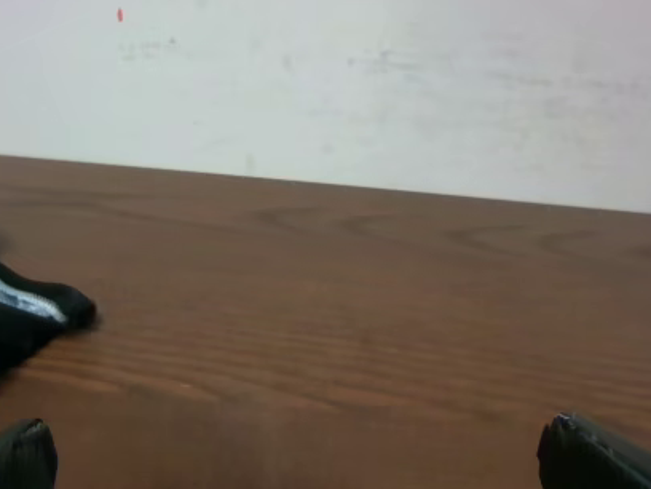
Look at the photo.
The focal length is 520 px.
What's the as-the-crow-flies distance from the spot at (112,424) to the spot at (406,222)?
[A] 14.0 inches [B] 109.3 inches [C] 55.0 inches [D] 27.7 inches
[A] 14.0 inches
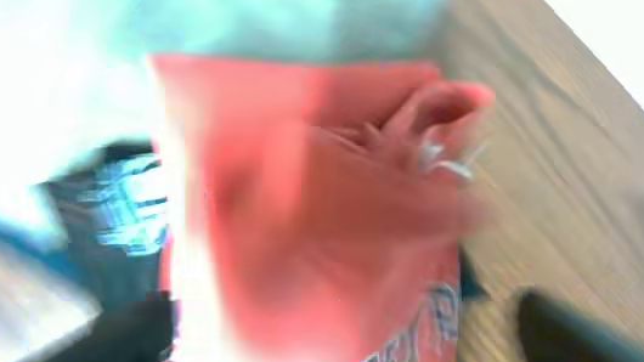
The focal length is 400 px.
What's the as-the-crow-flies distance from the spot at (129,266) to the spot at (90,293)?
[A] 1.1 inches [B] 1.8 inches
[A] 1.1 inches
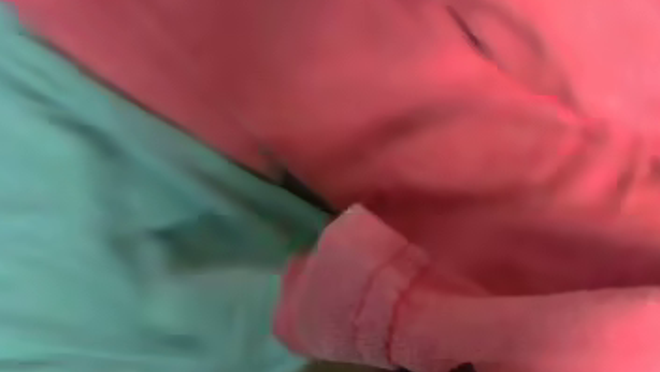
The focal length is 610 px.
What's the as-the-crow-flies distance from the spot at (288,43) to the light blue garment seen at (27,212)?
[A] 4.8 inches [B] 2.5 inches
[A] 4.8 inches
